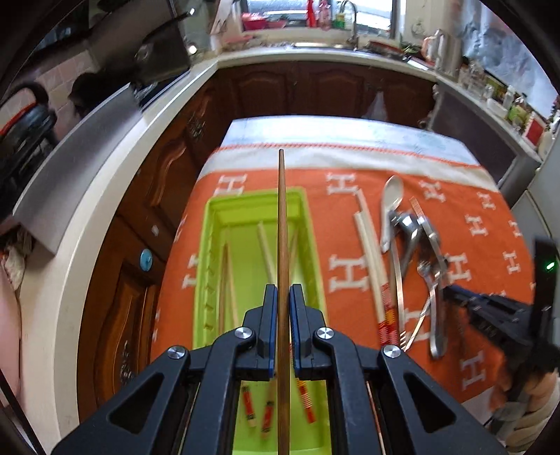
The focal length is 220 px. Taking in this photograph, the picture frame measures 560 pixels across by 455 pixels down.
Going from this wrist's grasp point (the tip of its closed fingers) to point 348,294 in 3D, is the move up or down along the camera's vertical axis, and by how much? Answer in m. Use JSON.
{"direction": "down", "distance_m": 0.030}

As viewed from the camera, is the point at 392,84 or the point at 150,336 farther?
the point at 392,84

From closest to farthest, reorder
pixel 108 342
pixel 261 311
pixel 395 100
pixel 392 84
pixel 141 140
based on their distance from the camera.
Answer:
1. pixel 261 311
2. pixel 108 342
3. pixel 141 140
4. pixel 392 84
5. pixel 395 100

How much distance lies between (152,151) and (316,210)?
13.53 inches

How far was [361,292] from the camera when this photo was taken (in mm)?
227

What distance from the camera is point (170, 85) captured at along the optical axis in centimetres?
47.2

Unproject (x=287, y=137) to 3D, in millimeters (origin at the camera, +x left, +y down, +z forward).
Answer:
(-18, -207, 411)

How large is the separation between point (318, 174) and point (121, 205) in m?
0.328

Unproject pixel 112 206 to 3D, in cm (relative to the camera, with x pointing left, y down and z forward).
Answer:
(23.6, -4.4, 23.7)

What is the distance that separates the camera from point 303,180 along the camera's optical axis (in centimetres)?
32.9

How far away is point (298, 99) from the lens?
85.7 centimetres

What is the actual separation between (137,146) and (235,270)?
0.894 ft

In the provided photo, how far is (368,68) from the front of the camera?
688mm

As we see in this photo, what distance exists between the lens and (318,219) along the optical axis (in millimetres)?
286

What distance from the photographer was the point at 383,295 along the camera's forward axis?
0.218m

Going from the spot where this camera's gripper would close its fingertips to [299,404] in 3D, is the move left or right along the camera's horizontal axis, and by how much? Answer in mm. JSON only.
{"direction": "right", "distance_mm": 20}

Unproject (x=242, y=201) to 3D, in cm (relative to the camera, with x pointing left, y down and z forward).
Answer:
(4.6, -4.4, 26.1)

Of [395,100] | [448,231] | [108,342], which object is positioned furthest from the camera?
[395,100]

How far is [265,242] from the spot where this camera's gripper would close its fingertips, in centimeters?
14.0

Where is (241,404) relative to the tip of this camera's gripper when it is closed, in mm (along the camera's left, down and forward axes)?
(37, 132, 35)

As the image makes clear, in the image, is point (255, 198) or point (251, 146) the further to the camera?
point (251, 146)

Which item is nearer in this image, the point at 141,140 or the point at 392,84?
the point at 141,140

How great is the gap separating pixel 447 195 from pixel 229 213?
1.231 feet

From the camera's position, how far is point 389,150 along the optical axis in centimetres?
37.2

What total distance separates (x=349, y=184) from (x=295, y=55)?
2.517ft

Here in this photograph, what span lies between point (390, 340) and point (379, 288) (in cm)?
6.1

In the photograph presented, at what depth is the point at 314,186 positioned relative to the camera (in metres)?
0.319
